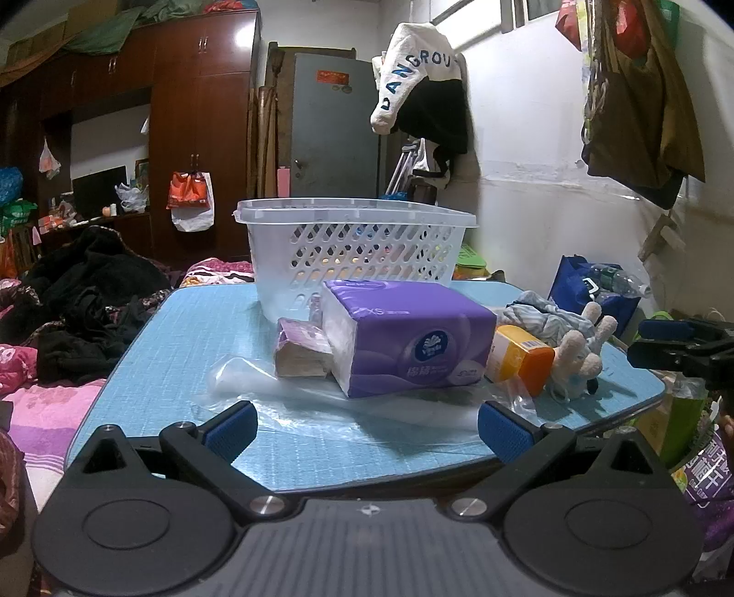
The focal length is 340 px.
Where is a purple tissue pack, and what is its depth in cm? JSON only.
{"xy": [396, 336], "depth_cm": 23.2}
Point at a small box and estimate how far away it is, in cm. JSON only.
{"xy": [518, 353], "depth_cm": 26.0}
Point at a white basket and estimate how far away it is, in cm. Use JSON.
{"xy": [304, 243], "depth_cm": 33.6}
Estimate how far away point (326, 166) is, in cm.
261.4
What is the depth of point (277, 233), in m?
0.322
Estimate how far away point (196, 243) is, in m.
2.302
